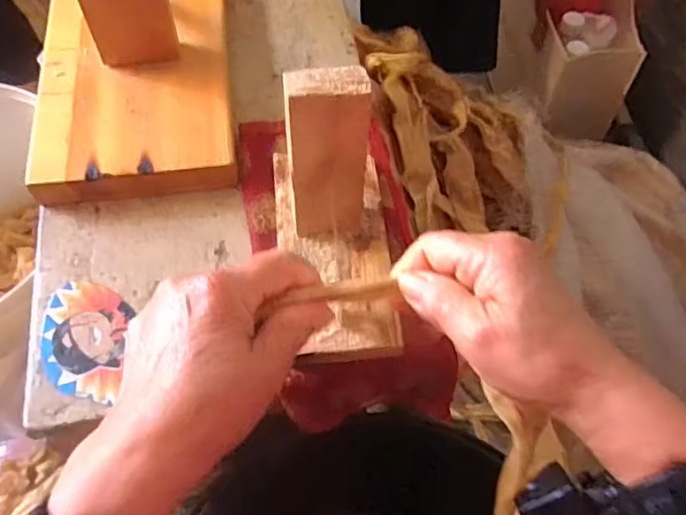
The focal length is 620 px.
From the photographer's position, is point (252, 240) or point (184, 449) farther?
point (252, 240)

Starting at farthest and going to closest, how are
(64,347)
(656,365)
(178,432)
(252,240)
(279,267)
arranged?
(656,365) > (252,240) > (64,347) > (279,267) > (178,432)

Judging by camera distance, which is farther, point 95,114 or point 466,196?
point 466,196

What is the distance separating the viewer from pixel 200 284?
0.907 ft

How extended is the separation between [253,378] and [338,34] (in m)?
0.343

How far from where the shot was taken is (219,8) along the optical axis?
1.608 ft

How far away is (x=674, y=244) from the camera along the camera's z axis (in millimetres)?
763

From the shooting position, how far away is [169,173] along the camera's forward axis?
41.8 cm

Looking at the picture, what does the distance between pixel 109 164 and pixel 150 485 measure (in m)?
0.243

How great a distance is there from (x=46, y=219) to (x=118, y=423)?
220mm

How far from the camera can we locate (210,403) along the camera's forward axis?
0.857 ft

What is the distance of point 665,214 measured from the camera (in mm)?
769

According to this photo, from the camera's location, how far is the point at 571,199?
737mm

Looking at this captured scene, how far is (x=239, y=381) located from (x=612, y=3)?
83.8cm

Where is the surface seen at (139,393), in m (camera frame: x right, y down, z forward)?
(-0.088, 0.058, 0.267)

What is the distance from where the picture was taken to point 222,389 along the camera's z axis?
0.868 feet

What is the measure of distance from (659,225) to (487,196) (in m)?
0.220

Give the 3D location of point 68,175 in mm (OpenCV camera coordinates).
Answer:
(-185, -55, 412)

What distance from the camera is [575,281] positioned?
0.685 meters

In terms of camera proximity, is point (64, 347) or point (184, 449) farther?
point (64, 347)

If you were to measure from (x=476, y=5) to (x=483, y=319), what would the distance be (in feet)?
2.008

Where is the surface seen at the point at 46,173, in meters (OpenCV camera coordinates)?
(-0.200, -0.056, 0.411)

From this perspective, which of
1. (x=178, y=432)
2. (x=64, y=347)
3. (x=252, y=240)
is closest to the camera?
(x=178, y=432)
